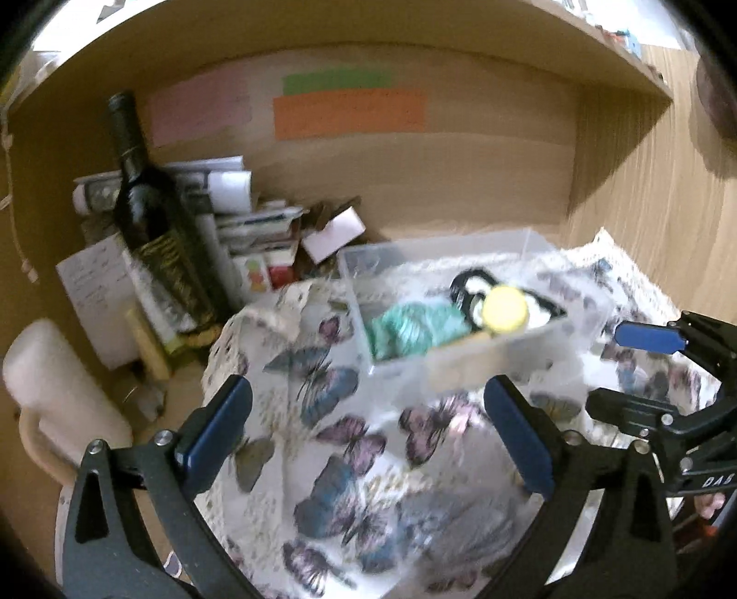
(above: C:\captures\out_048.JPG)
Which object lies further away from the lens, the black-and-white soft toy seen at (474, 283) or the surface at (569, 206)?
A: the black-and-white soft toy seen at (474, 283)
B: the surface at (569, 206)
B
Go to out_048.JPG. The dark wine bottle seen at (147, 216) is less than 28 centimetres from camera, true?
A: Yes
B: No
A
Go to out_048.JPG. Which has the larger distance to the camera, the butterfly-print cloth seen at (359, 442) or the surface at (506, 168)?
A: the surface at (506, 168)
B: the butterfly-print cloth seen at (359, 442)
A
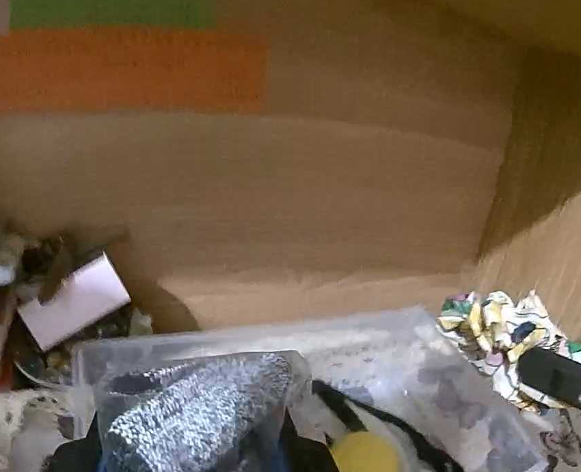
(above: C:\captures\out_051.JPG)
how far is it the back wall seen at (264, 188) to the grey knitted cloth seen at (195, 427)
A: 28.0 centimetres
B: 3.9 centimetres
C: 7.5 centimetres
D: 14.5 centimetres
A
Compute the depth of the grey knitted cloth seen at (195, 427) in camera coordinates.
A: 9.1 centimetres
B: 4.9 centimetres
A
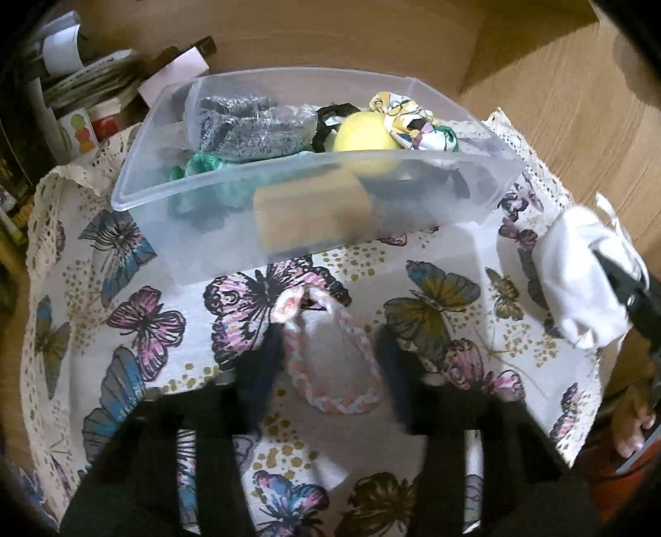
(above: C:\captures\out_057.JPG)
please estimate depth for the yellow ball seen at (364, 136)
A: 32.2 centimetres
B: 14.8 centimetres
B
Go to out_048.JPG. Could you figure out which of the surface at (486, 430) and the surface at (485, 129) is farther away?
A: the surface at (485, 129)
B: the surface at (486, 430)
A
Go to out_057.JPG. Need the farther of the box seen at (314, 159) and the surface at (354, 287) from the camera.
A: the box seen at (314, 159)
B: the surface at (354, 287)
B
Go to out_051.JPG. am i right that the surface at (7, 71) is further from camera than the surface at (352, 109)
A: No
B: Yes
A
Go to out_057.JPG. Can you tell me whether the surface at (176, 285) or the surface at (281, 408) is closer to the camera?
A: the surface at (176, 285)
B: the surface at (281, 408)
B
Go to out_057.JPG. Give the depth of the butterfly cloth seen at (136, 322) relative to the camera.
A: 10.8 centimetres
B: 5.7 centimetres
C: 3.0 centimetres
A
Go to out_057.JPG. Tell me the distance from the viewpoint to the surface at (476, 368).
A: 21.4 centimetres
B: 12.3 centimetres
B
